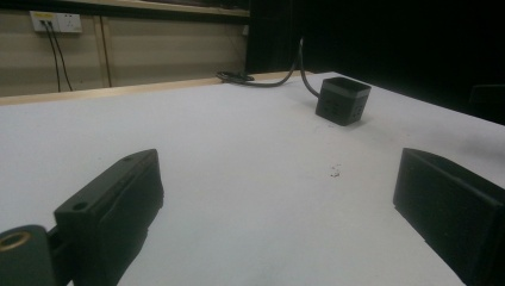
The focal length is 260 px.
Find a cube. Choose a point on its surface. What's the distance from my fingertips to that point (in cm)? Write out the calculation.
Where the fingertips would meet: at (274, 160), depth ≈ 11.4 cm
Cube: at (343, 100), depth ≈ 38.1 cm
Forward = object depth - fingertip depth = 38.1 - 11.4 = 26.7 cm
Right of the fingertips ≈ 12.5 cm
Down from the fingertips ≈ -7.0 cm
Distance = √(forward² + right² + down²) = √(26.7² + 12.5² + (-7.0)²) = 30.3 cm
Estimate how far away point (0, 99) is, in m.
0.37
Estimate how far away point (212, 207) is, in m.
0.21
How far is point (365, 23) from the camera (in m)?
0.85
